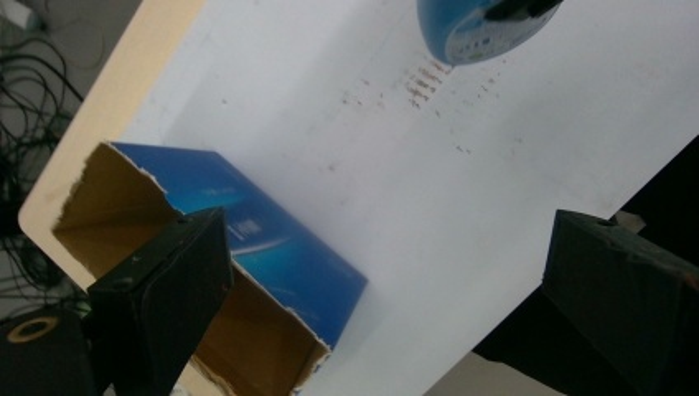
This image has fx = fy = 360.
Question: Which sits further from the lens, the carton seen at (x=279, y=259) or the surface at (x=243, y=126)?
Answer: The surface at (x=243, y=126)

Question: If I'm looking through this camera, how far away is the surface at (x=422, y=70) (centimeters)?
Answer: 39 centimeters

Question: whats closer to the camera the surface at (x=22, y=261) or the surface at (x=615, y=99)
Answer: The surface at (x=615, y=99)

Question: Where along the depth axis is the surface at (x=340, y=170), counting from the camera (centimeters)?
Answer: 42 centimeters

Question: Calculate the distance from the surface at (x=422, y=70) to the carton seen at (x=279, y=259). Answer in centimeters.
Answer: 25 centimeters

